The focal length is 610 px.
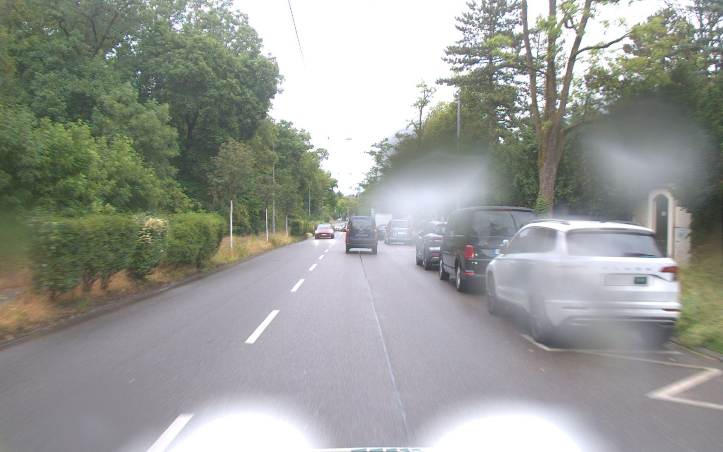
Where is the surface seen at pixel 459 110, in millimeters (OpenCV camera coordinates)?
(7134, -8237, 47145)

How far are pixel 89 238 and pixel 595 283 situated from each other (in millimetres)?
8584

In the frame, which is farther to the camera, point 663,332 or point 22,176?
point 22,176

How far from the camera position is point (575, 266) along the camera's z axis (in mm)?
7650

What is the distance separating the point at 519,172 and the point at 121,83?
27047 mm

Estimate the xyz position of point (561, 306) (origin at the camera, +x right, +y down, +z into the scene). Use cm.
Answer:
(244, 101, 767)

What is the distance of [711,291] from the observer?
344 inches

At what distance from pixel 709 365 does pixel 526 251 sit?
117 inches

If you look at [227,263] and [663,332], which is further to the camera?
[227,263]

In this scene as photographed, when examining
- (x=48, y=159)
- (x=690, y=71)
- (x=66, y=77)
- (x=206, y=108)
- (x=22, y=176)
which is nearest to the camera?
(x=690, y=71)

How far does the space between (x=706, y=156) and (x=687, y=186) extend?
4.35 feet

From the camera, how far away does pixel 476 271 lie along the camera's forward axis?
13691 millimetres

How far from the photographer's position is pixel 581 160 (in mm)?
21397

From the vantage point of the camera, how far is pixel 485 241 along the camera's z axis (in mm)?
13667

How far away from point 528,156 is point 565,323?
58.6 ft

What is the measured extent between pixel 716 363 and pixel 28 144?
2285 cm

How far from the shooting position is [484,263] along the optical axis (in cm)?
1363

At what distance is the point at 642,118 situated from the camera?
20.2 meters

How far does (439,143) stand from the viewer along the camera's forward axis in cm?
5014

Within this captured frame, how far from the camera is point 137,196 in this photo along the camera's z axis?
97.6 ft

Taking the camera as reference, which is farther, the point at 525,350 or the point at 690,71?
the point at 690,71

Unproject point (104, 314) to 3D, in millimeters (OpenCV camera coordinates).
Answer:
(-4641, 1545, 10726)

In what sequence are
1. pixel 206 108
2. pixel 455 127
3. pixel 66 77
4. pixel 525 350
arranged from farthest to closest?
pixel 455 127 → pixel 206 108 → pixel 66 77 → pixel 525 350
